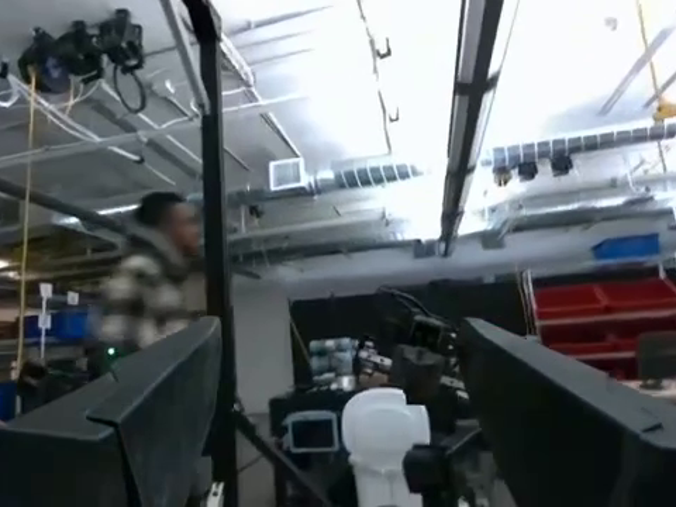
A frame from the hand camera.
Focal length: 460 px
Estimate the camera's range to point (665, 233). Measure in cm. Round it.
446 cm.
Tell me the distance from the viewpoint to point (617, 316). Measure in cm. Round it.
388 cm.
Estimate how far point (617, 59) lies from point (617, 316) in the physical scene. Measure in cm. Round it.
209 cm.
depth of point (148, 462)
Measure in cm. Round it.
6 cm.
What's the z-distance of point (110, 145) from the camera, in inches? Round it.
121 in.
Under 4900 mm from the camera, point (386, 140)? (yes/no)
Yes.
